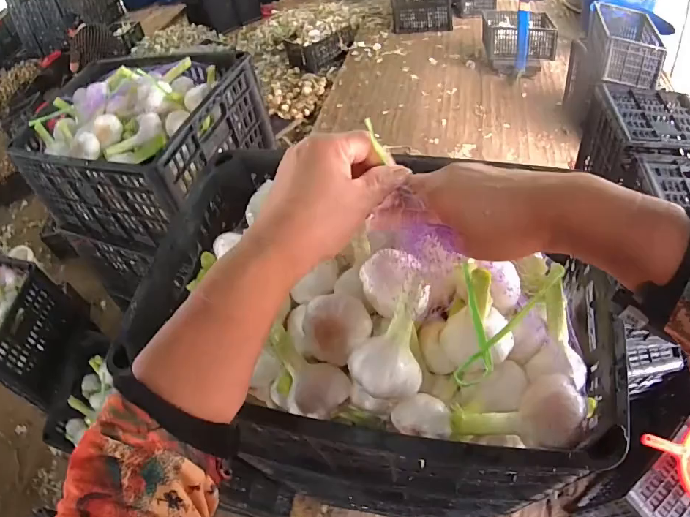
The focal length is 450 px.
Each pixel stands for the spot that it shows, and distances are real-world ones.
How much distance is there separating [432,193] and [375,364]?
0.130 m

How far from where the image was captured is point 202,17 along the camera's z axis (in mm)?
4092

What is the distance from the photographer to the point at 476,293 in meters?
0.301

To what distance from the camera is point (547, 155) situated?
2.111m

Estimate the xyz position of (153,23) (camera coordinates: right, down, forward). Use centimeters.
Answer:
(-233.3, -287.0, 457.1)

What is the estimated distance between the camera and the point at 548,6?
361.9 cm

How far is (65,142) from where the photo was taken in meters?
0.655

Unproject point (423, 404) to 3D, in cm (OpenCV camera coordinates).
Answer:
(6.2, 11.4, 33.4)

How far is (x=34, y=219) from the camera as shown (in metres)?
2.672

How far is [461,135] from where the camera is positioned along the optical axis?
227.7cm

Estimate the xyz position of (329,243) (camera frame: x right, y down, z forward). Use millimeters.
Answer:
(-10, -9, 271)

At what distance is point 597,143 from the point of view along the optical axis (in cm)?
97.2

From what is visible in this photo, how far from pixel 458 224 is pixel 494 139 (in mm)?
2191

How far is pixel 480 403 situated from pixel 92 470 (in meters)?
0.284

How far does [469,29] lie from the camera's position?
3.145 metres
